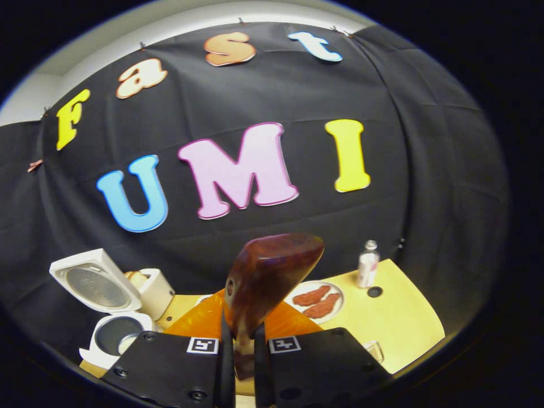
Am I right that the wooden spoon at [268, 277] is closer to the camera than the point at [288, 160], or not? Yes.
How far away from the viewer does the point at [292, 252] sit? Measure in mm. 64 millimeters.
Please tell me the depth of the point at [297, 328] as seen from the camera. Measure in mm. 75 millimeters.
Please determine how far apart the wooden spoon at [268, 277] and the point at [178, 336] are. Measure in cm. 5.6 centimeters.
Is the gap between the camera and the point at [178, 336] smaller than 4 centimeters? No.
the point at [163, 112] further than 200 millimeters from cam Yes.
